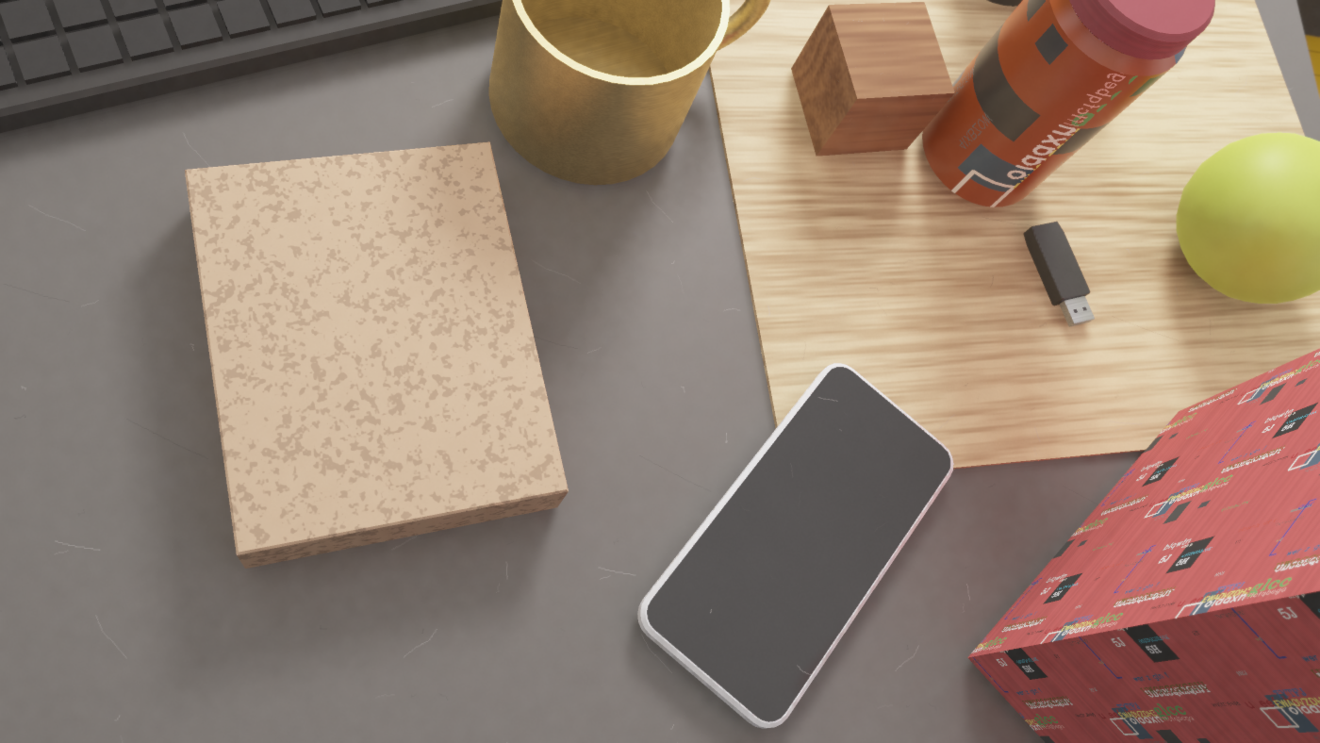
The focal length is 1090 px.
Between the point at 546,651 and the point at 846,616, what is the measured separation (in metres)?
0.12

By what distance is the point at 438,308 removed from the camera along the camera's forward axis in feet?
1.35

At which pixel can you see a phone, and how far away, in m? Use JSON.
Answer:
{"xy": [797, 546], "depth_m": 0.431}

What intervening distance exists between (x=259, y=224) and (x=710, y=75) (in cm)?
21.8

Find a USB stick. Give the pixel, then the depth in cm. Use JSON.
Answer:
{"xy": [1060, 272], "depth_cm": 50.7}

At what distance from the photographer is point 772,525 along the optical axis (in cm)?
43.2

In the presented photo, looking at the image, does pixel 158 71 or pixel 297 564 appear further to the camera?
pixel 158 71

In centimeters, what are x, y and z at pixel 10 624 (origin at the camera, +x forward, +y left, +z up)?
(36.7, 21.8, -8.5)

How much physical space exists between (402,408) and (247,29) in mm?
173

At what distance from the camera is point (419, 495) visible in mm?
385

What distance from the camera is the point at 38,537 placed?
1.239ft

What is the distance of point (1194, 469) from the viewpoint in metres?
0.42

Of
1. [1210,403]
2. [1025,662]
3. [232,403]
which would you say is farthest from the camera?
[1210,403]

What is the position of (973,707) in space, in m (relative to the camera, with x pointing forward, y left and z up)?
(0.438, -0.125, -0.134)

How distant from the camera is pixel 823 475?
0.44 metres

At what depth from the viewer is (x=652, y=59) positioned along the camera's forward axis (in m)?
0.50

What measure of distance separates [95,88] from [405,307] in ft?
0.49

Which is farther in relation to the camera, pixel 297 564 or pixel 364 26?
pixel 364 26

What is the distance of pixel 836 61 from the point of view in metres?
0.48
